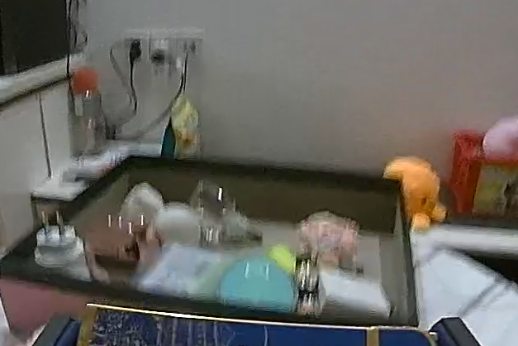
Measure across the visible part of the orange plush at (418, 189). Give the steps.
Physical span ≈ 17.6 cm
Opposite edges: (401, 157), (436, 222)
Apparent span = √((436 − 401)² + (222 − 157)²) = 74 px
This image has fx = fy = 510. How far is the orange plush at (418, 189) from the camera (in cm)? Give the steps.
Depth = focal length × physical span / apparent span = 510 × 17.6 / 74 = 121.3 cm
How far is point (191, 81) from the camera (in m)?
1.456
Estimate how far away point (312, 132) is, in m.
1.440
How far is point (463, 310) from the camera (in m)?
0.358
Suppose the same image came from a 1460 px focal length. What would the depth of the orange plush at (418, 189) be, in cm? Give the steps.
Depth = focal length × physical span / apparent span = 1460 × 17.6 / 74 = 347.2 cm
